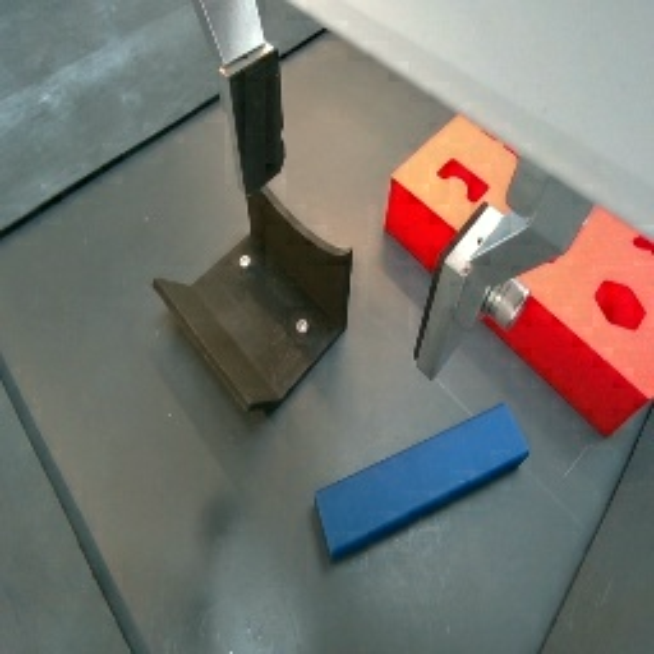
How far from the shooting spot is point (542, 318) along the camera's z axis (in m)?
0.299

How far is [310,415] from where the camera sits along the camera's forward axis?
309mm

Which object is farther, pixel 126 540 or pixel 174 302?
pixel 174 302

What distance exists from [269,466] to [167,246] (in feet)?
0.646

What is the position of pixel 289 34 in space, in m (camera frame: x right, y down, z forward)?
(-0.040, -0.294, 0.530)

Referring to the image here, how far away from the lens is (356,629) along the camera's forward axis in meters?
0.247

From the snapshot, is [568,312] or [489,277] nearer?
[489,277]

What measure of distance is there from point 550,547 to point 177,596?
0.818 feet

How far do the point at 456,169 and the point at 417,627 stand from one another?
0.286 metres

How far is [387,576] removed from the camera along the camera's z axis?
261 millimetres

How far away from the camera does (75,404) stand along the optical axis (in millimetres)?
311

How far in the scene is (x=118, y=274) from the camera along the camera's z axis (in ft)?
1.207

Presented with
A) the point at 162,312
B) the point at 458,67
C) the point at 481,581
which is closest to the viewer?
the point at 458,67

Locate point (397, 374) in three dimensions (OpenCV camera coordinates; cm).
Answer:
(6.3, 2.9, 32.6)

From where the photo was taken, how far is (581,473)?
291 millimetres

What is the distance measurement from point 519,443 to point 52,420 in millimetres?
349

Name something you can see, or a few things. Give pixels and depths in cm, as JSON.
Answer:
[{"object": "red board", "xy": [601, 320], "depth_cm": 28.8}, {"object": "dark fixture", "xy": [261, 320], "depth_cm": 33.9}]

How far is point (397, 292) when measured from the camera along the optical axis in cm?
36.2
